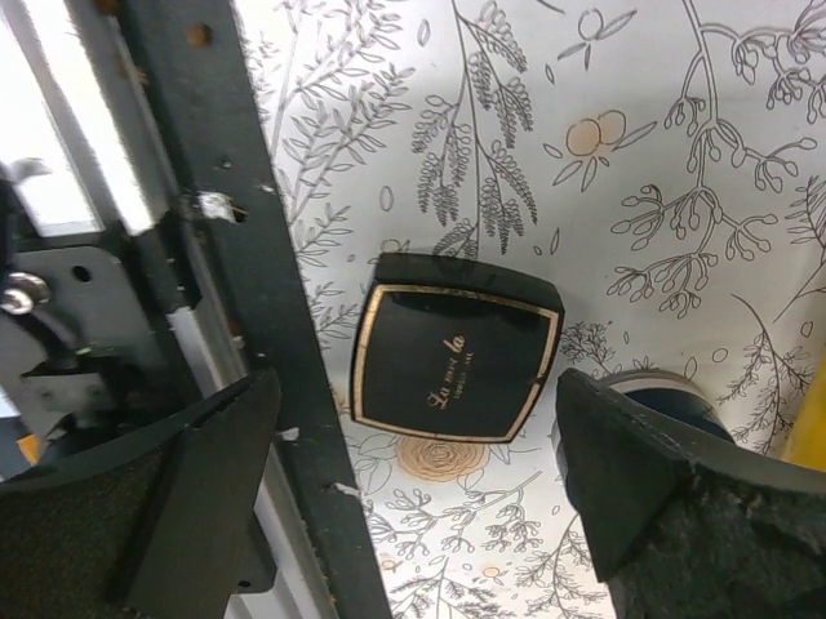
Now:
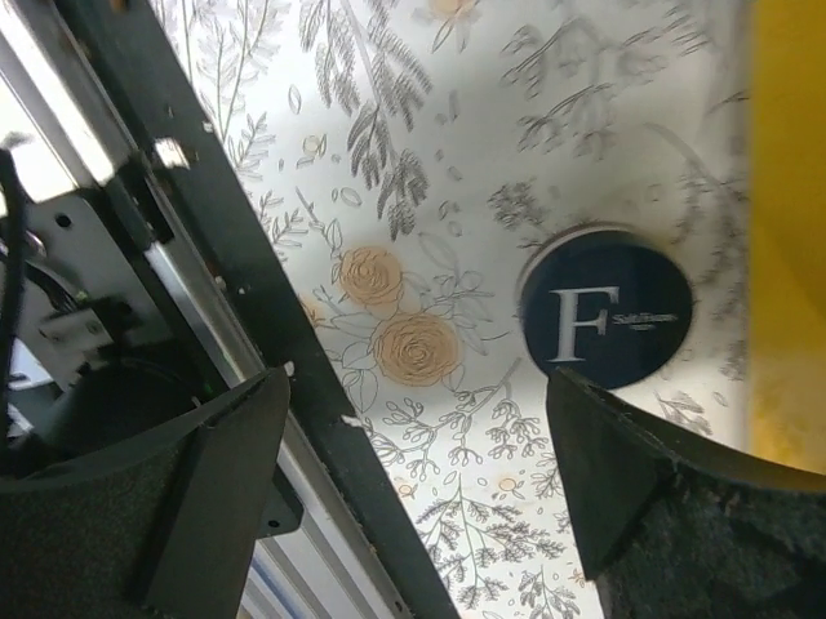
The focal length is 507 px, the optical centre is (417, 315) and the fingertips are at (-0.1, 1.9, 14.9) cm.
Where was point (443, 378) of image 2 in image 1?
[459, 477]
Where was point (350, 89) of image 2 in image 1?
[450, 204]
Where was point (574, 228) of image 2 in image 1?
[633, 372]
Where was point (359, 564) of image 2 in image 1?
[318, 616]
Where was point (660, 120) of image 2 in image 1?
[748, 294]
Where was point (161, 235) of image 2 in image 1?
[192, 299]
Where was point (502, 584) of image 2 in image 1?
out of view
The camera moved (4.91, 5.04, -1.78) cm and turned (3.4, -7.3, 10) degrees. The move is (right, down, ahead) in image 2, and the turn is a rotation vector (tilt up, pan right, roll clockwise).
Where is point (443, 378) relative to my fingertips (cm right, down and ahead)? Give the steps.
In image 1: (459, 477)
Lens distortion: small
Without the rotation = (459, 477) rotated by (-3.4, 7.3, -10) degrees = (558, 499)
Disparity in y = 499 - 378 = 121 px
Pixels from centre = 499 - 315 = 184 px
Depth = (focal length × move down - pixels from centre × move ahead) / disparity = (507 × 5.04 - 184 × (-1.78)) / 121 = (2555.28 - (-327.52)) / 121 = 2882.8 / 121 = 23.8 cm
Right of the camera = (x - centre x) × depth / focal length = (443 - 417) × 23.8 / 507 = 1.2 cm
Down from the camera = (y - centre y) × depth / focal length = (378 - 315) × 23.8 / 507 = 3.0 cm
From the fingertips = (right, down, depth) - fingertips = (1.2, 3.0, 23.8) - (-0.1, 1.9, 14.9) = (1.3, 1.1, 8.9) cm
Would closing now pinch that exact spot? no
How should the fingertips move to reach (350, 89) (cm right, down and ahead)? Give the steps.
In image 1: (450, 204)
Lens distortion: small
Without the rotation = (450, 204) rotated by (-3.4, 7.3, -10) degrees = (497, 224)
Disparity in x = 497 - 350 = 147 px
Pixels from centre = 497 - 417 = 80 px
Depth = (focal length × move right - pixels from centre × move ahead) / disparity = (507 × 4.91 - 80 × (-1.78)) / 147 = (2489.37 - (-142.4)) / 147 = 2631.77 / 147 = 17.9 cm
Right of the camera = (x - centre x) × depth / focal length = (350 - 417) × 17.9 / 507 = -2.4 cm
Down from the camera = (y - centre y) × depth / focal length = (89 - 315) × 17.9 / 507 = -8.0 cm
From the fingertips = (right, down, depth) - fingertips = (-2.4, -8.0, 17.9) - (-0.1, 1.9, 14.9) = (-2.3, -9.9, 3.0) cm
Would closing now pinch that exact spot? no
